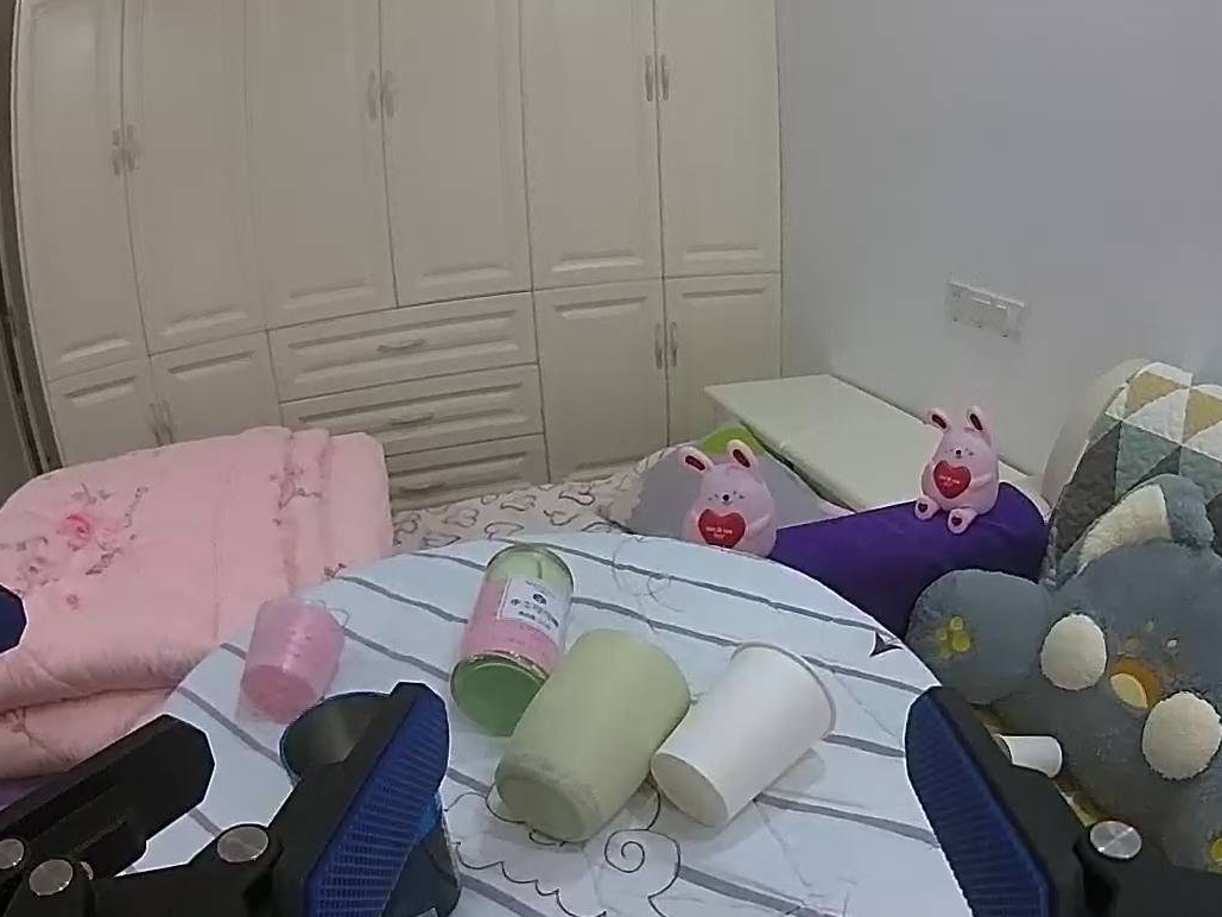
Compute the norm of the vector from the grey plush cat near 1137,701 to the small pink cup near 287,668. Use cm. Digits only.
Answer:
80.2
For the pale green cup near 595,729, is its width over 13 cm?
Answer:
Nope.
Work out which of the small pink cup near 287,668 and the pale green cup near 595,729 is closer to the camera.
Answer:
pale green cup
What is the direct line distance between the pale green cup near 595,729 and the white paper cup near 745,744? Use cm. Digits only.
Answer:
7.6
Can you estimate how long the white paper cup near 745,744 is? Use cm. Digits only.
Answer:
10.4
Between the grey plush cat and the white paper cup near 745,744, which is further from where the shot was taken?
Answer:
grey plush cat
